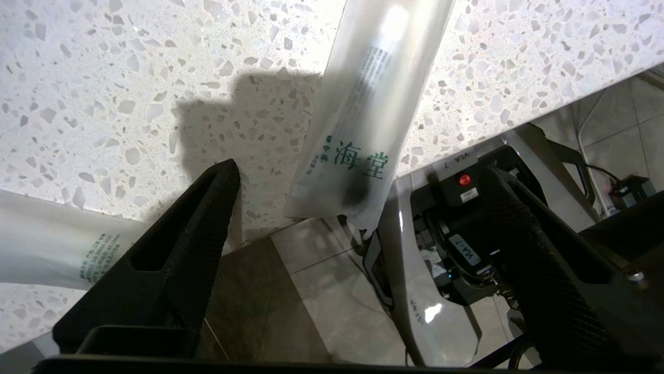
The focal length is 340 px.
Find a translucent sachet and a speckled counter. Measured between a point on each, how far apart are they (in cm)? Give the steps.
Translucent sachet: pixel (370, 114), depth ≈ 11.2 cm
Speckled counter: pixel (104, 77), depth ≈ 11.8 cm
Gap in the image plane ≈ 9.4 cm
Depth gap = 11.8 - 11.2 = 0.6 cm
Distance = √(gap in the image plane² + depth gap²) = √(9.4² + 0.6²) = 9.4 cm
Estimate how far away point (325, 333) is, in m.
1.117
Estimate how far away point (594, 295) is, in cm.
7.6
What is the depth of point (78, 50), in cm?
11.6
